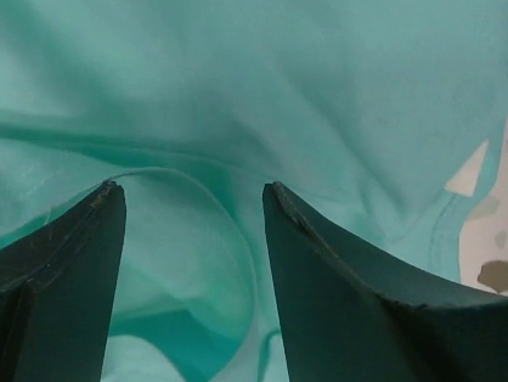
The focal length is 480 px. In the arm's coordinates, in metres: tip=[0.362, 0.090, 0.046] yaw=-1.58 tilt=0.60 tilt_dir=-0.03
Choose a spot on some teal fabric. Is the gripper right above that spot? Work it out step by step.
Teal fabric: at (39, 18)
Spot straight below the gripper: (191, 163)
Offset right in the image ~ -0.049 m
Offset up in the image ~ 0.053 m
Image right, in the arm's axes = (cos(yaw), sin(yaw)) = (cos(-1.58), sin(-1.58)) = (-0.009, -1.000)
Image up, in the arm's axes = (-sin(yaw), cos(yaw)) = (1.000, -0.009)
Move = offset right * image right + offset up * image up = -0.049 * (-0.009, -1.000) + 0.053 * (1.000, -0.009) = (0.053, 0.049) m
Target = tip + move = (0.362, 0.090) + (0.053, 0.049) = (0.415, 0.139) m
Distance to move = sqrt(0.053**2 + 0.049**2) = 0.072 m
Lined up (within 0.02 m)? 0.072 >= 0.02, so no
